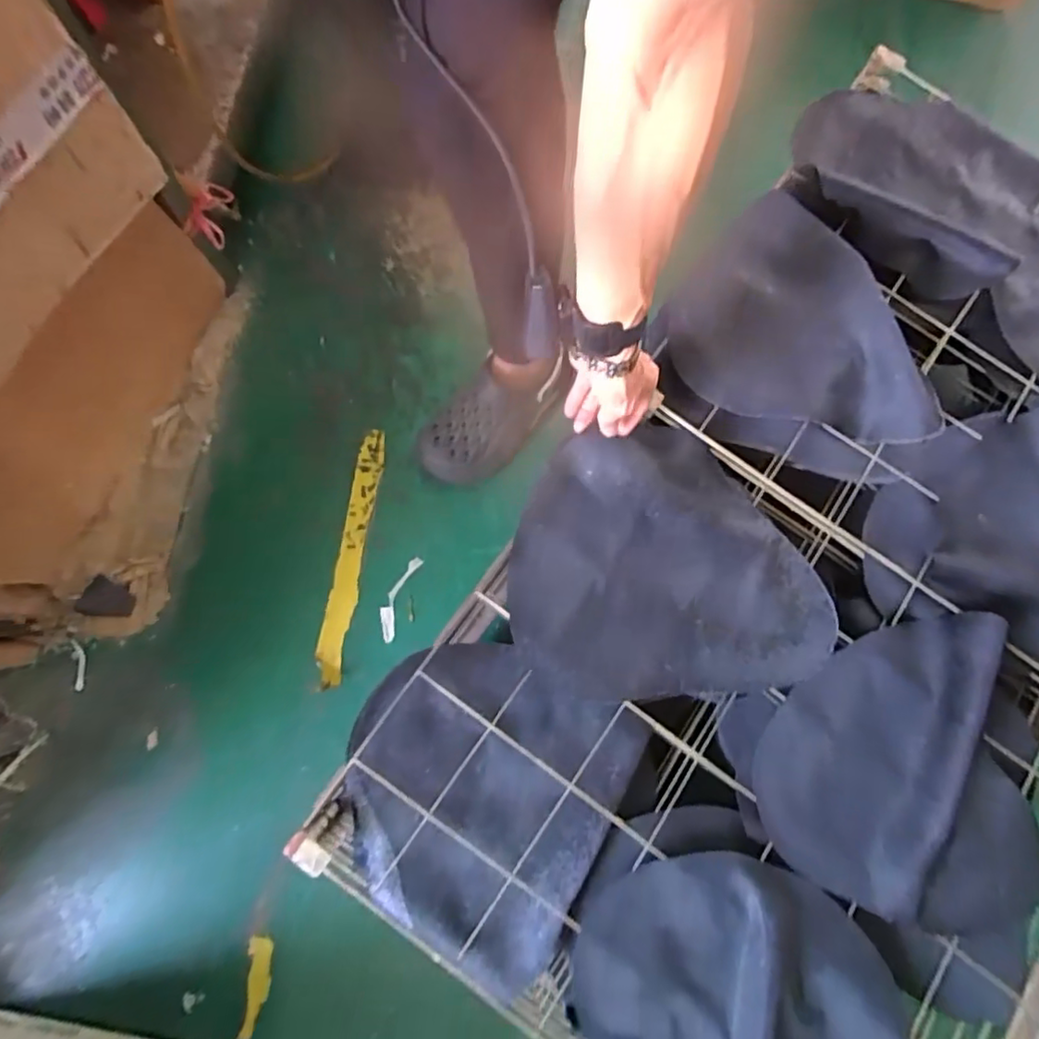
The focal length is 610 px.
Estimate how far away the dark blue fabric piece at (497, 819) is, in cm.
61.6
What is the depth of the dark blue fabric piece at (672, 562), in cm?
66.7
